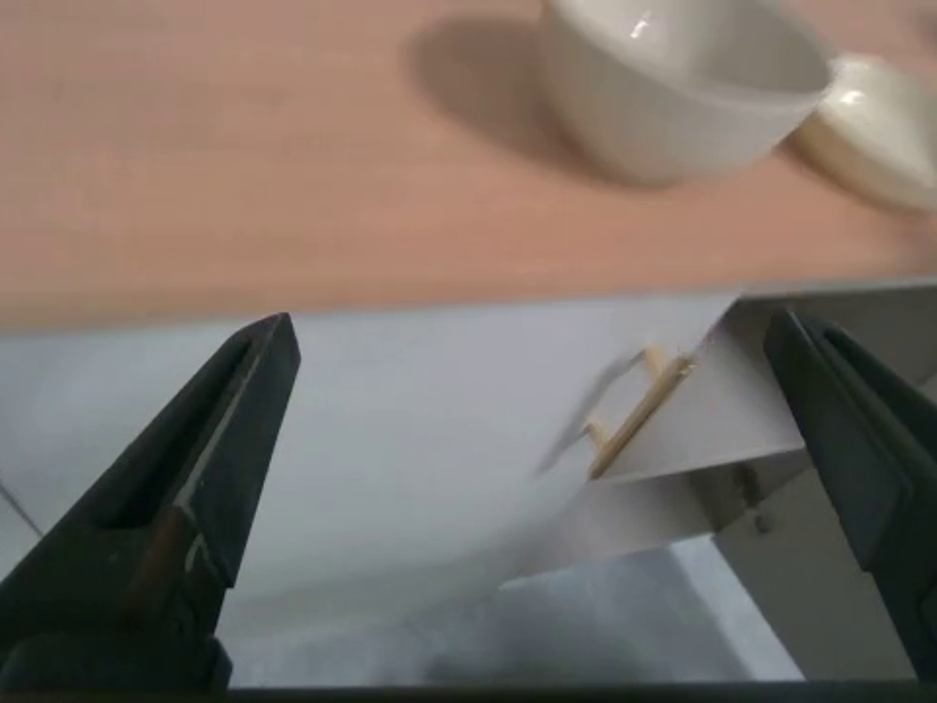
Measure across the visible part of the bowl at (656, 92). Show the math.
Real size ~ 12.9 cm
Opposite edges: (549, 92), (822, 92)
Apparent size = 822 - 549 = 273 px
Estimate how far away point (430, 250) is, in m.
0.267
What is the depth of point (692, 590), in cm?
105.3
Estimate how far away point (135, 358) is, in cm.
26.0
